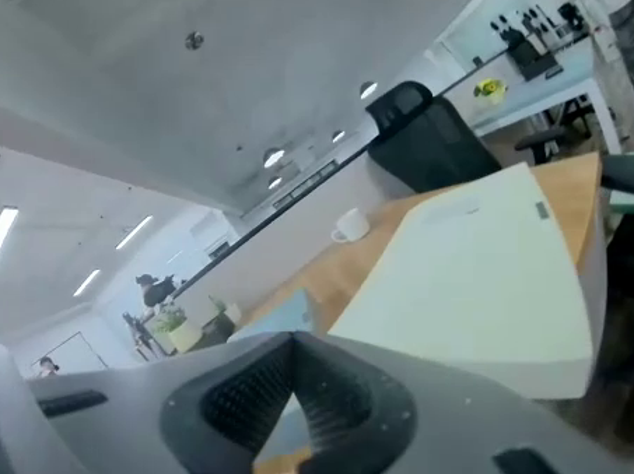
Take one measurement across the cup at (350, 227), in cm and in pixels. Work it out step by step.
Physical size ≈ 13.8 cm
Opposite edges: (333, 240), (365, 216)
Apparent size = √((365 - 333)² + (240 - 216)²) = 40 px
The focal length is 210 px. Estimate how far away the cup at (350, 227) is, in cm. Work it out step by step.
Depth = focal length × physical size / apparent size = 210 × 13.8 / 40 = 72.5 cm
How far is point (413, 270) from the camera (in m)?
0.232
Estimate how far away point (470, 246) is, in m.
0.185
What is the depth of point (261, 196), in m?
6.953
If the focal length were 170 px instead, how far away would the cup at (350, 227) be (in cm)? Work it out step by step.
Depth = focal length × physical size / apparent size = 170 × 13.8 / 40 = 58.6 cm
